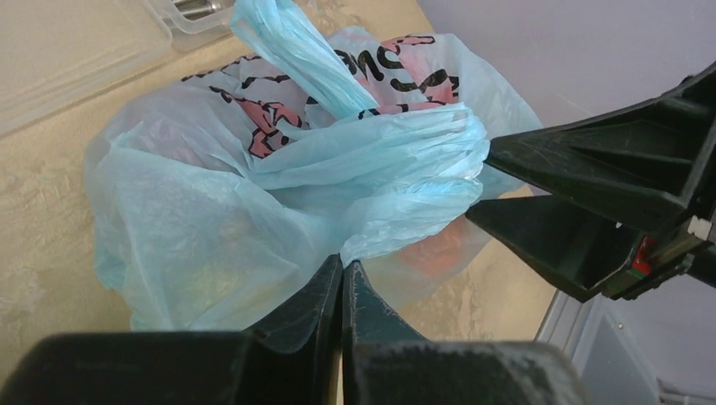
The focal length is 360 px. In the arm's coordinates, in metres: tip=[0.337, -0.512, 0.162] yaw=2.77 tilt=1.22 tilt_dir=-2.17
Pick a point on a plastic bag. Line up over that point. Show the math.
Plastic bag: pixel (301, 155)
Spot straight below the gripper: (246, 290)
Offset right in the picture ≈ -0.015 m, ignoring height (the point only appears right of the landing spot because of the viewpoint)
Offset up in the picture ≈ 0.052 m
Picture right, in the arm's axes = (cos(yaw), sin(yaw)) = (cos(2.77), sin(2.77)) = (-0.932, 0.363)
Picture up, in the arm's axes = (-sin(yaw), cos(yaw)) = (-0.363, -0.932)
Move = offset right × picture right + offset up × picture up = -0.015 × (-0.932, 0.363) + 0.052 × (-0.363, -0.932) = (-0.005, -0.054) m
Goal = tip + move = (0.337, -0.512) + (-0.005, -0.054) = (0.332, -0.566) m
Distance to move = √((-0.005)² + (-0.054)²) = 0.054 m
Lined up before the move (within 0.02 m)? 0.054 ≥ 0.02, so no
